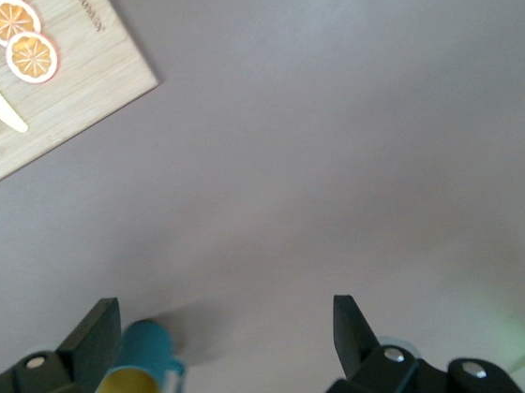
the cup distance (gripper tips): 13 inches.
